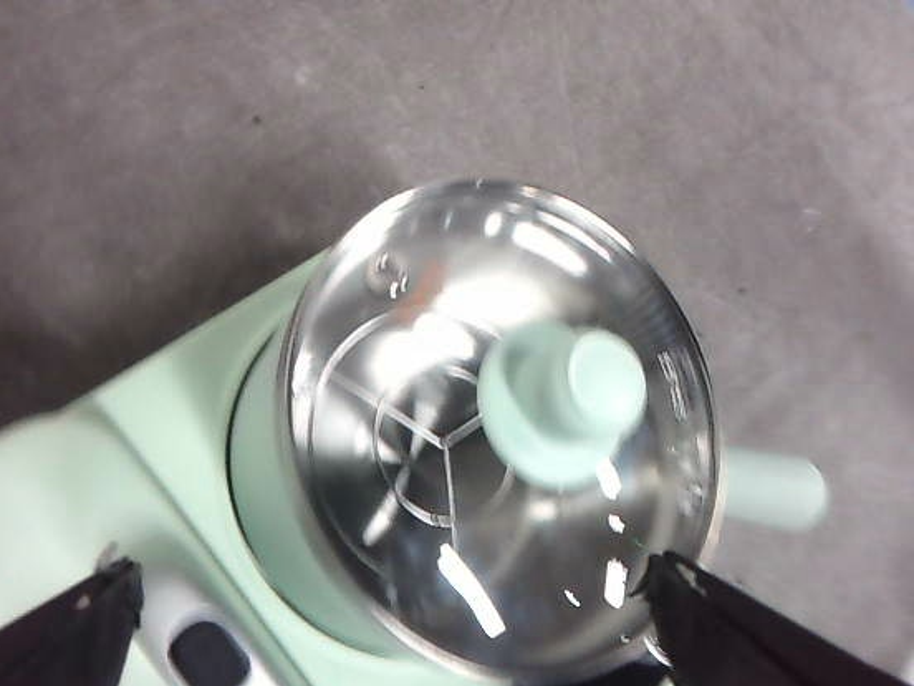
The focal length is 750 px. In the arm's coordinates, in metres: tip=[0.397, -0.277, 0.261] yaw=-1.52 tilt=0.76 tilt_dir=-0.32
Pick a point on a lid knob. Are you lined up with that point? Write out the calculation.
Lid knob: at (565, 403)
Where the gripper would land if it went straight down: (250, 629)
Error right in the image ≈ 0.064 m
Error up in the image ≈ 0.053 m
Image right, in the arm's axes = (cos(yaw), sin(yaw)) = (cos(-1.52), sin(-1.52)) = (0.051, -0.999)
Image up, in the arm's axes = (-sin(yaw), cos(yaw)) = (0.999, 0.051)
Move = error right × image right + error up × image up = 0.064 × (0.051, -0.999) + 0.053 × (0.999, 0.051) = (0.056, -0.061) m
New position = tip + move = (0.397, -0.277) + (0.056, -0.061) = (0.453, -0.338) m
Length of the move = √(0.056² + (-0.061)²) = 0.083 m
Lined up (within 0.02 m)? 0.083 ≥ 0.02, so no
